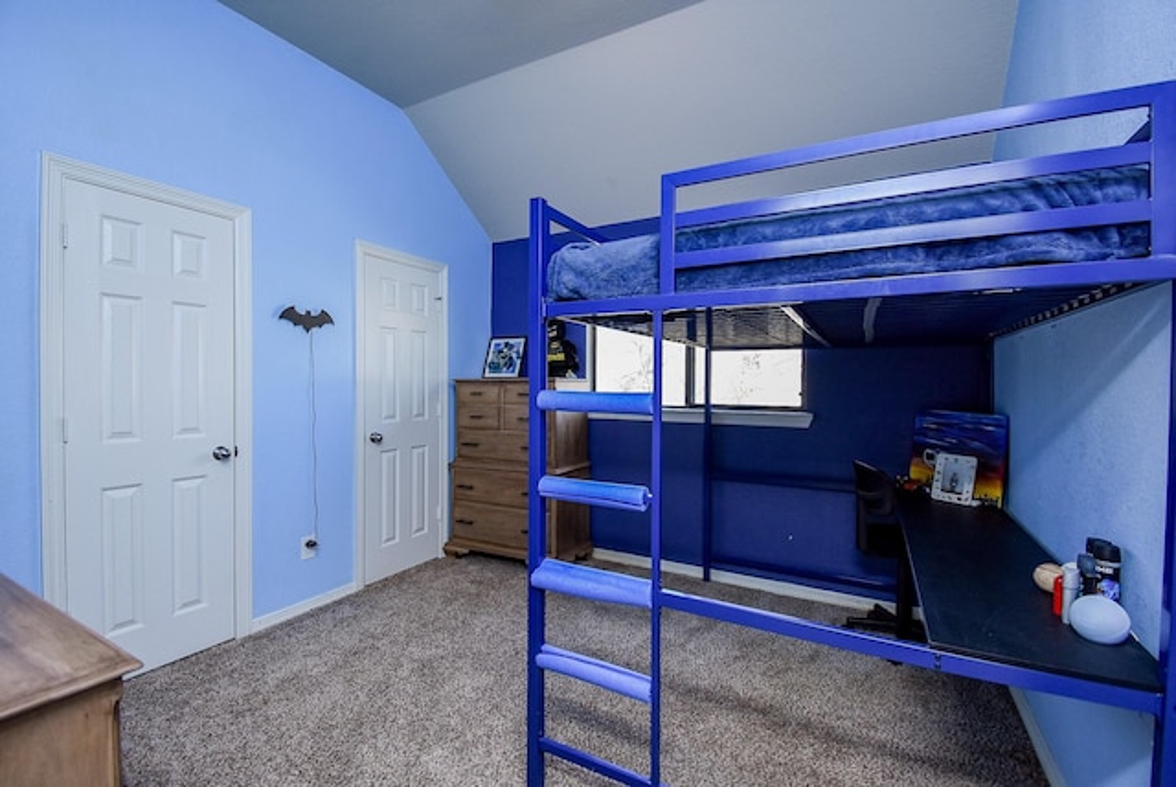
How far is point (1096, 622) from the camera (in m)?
1.101
